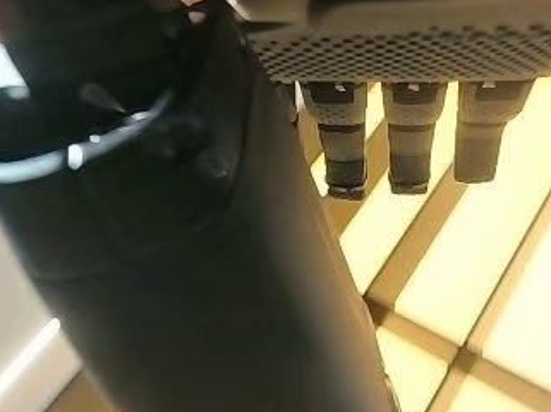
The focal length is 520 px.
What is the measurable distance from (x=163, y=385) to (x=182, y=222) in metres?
0.020

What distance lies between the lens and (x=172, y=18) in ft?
0.159

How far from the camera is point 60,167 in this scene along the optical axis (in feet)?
0.161

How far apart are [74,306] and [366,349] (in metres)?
0.037

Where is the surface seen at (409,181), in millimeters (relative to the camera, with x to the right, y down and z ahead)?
(44, -8, 167)

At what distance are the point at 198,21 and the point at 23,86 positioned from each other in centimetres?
1.7

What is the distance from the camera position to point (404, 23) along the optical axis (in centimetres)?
5.6

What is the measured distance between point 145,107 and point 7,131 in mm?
12

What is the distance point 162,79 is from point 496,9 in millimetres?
32

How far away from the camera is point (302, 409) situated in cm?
6.2

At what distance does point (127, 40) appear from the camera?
0.048 metres

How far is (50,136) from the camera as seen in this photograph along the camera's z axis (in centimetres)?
5.1

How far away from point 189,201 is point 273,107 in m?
0.015

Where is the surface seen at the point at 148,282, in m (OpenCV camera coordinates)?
(-0.012, 0.007, 0.052)

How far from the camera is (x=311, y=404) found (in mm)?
63

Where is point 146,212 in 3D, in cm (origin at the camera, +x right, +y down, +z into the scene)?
(-1.1, 0.1, 5.0)

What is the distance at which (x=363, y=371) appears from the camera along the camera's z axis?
68 mm

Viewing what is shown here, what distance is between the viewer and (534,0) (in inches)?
1.91
